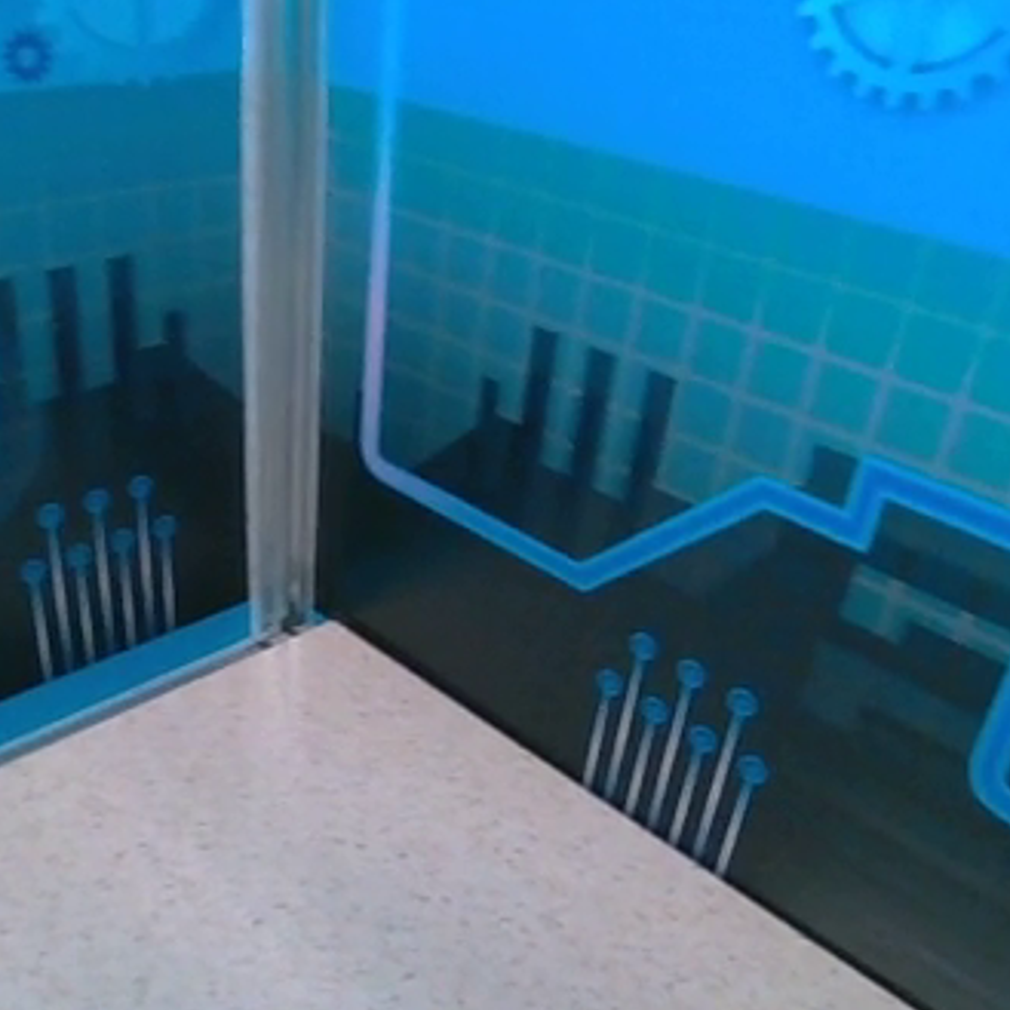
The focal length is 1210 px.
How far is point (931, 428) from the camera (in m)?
0.576
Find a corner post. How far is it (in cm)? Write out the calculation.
Pixel: (280, 259)
Edges: (244, 264), (323, 264)
Span in the image = 323 - 244 = 79 px
Real span ~ 5.7 cm
Distance = focal length * real span / span in the image = 1210 * 5.7 / 79 = 87.3 cm
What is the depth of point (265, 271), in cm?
85.9
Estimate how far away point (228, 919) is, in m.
0.715
